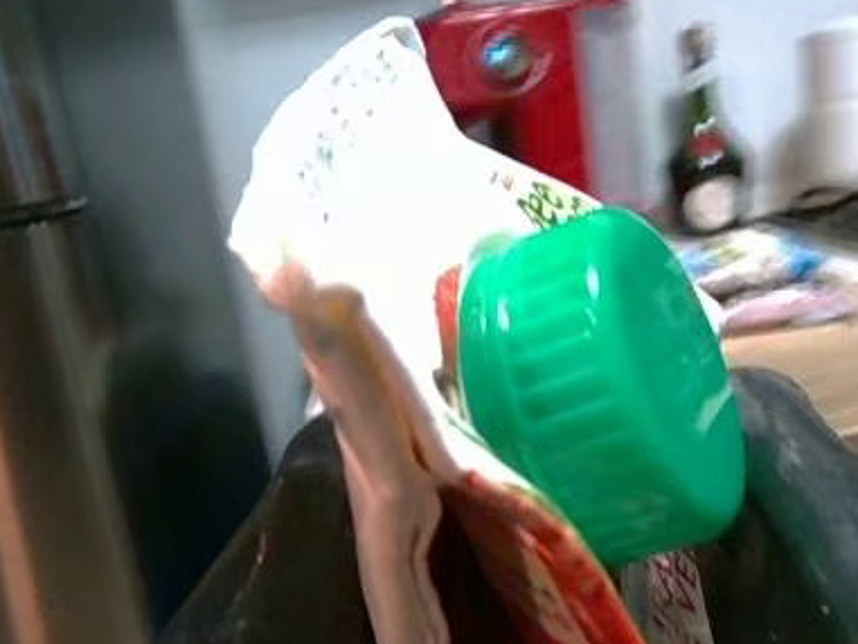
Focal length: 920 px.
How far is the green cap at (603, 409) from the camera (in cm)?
6.8
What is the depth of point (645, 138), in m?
1.08
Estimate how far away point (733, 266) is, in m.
0.61
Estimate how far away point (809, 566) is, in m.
0.06
